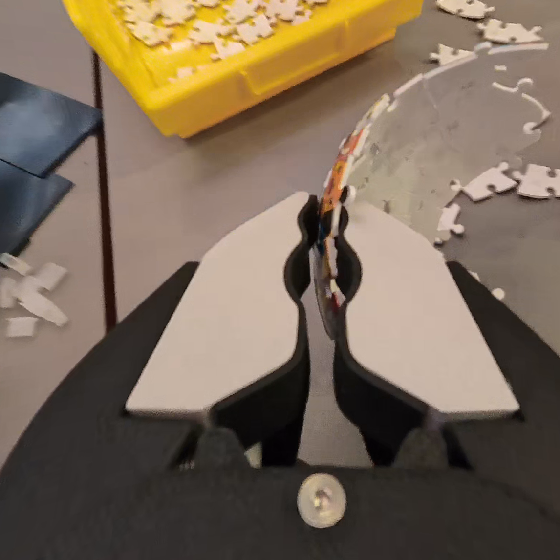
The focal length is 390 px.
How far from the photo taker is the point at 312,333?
0.222 meters

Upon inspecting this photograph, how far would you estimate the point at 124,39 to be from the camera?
0.290 m

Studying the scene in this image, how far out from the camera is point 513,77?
0.437 feet

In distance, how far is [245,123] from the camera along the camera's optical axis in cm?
28.4

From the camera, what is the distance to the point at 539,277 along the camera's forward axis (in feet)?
0.668

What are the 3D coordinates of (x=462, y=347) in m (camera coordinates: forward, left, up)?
(0.072, -0.034, -0.012)

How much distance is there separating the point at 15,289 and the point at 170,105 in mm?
157

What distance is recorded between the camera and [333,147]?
10.27 inches

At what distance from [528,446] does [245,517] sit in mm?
41

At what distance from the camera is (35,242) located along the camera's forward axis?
299 mm

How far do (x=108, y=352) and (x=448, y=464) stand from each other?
0.200ft

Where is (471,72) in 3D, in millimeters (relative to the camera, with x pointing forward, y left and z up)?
(129, -71, 76)

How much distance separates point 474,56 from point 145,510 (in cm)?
15.1

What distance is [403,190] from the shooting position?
16.5cm

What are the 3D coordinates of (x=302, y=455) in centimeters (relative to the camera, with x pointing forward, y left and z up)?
(20.4, -1.3, -8.3)

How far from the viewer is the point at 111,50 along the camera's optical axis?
217 millimetres
